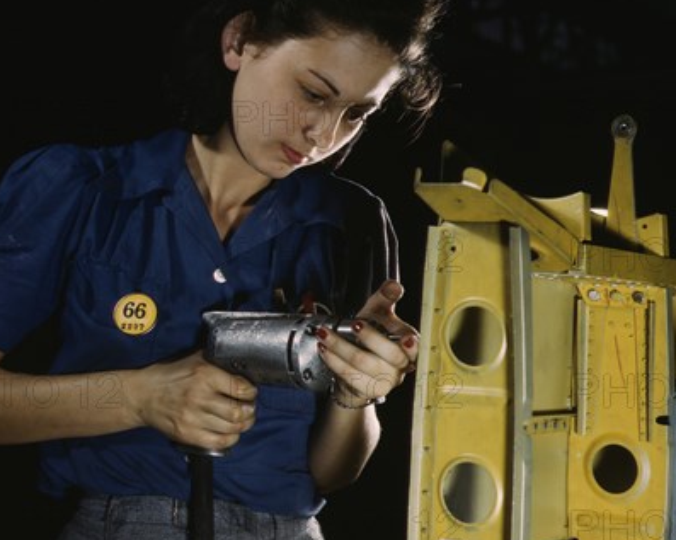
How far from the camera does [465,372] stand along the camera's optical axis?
1.88 meters

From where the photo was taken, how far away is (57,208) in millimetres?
1435

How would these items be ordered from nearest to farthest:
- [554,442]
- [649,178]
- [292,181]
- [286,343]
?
[286,343] → [292,181] → [554,442] → [649,178]

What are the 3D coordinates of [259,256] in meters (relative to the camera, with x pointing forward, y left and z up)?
(1.59, 0.12, 0.02)

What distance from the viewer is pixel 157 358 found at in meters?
1.53

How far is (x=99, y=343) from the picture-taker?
150 centimetres

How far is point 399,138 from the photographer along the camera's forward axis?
380 centimetres

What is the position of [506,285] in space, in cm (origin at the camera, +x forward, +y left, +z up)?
(186, -31, -3)

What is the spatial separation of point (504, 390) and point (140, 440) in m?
0.69

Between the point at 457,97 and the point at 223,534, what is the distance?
151 inches

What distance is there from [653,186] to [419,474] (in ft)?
13.8

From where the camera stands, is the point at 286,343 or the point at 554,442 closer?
the point at 286,343

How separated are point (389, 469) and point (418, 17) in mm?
4167

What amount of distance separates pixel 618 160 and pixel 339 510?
3540 mm

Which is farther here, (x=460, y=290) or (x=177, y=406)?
(x=460, y=290)

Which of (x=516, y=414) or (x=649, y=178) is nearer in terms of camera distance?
(x=516, y=414)

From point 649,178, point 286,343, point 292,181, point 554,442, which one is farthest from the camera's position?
point 649,178

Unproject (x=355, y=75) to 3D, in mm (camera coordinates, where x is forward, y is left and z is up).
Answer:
(1540, -26, 299)

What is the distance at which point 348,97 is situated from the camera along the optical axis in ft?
5.09

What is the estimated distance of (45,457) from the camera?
1.52m

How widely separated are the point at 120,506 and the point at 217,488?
0.45 feet

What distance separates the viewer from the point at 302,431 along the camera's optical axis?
5.09 feet

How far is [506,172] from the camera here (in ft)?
16.6
